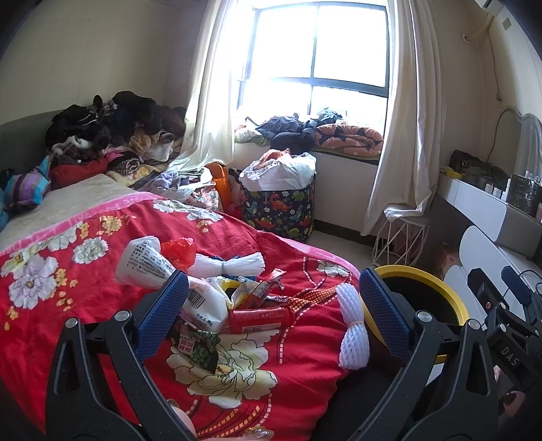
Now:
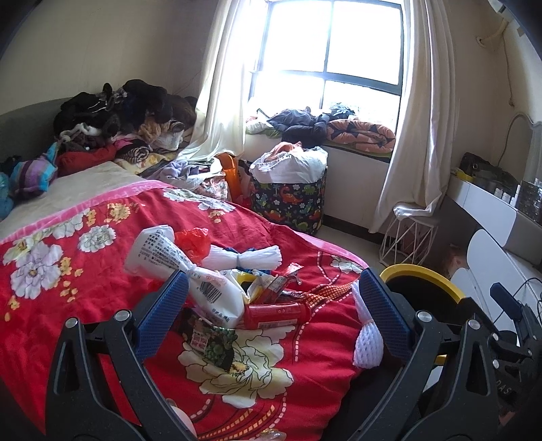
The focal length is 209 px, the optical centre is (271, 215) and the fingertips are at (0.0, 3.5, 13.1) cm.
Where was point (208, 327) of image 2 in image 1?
[193, 331]
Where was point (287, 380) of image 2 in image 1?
[271, 381]
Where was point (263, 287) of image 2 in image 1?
[248, 292]
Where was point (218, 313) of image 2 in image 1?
[202, 318]
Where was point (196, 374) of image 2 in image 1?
[184, 376]
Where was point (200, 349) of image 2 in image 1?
[187, 353]
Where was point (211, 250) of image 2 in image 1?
[196, 259]
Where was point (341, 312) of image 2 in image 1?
[326, 315]
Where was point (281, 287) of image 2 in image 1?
[265, 292]
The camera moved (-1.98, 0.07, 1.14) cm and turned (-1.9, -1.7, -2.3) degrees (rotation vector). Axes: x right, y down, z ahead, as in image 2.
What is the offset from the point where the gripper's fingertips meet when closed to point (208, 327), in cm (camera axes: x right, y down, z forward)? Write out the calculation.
Match in image 1: (193, 331)
Lens distortion: too large to triangulate
Depth ≈ 19.8 cm
Right of the camera ≈ -6.8 cm
Down from the camera ≈ 12.2 cm
Offset = (right, down, depth) - fingertips = (-6.8, 12.2, 19.8) - (0.0, 3.5, 13.1) = (-6.8, 8.7, 6.7) cm
Would closing now pinch that exact spot? no
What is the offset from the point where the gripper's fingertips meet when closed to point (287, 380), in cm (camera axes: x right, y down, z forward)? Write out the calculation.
Match in image 1: (271, 381)
Lens distortion: too large to triangulate
Depth ≈ 17.7 cm
Right of the camera ≈ 1.8 cm
Down from the camera ≈ 18.1 cm
Offset = (right, down, depth) - fingertips = (1.8, 18.1, 17.7) - (0.0, 3.5, 13.1) = (1.8, 14.6, 4.6) cm
Would closing now pinch that exact spot? no
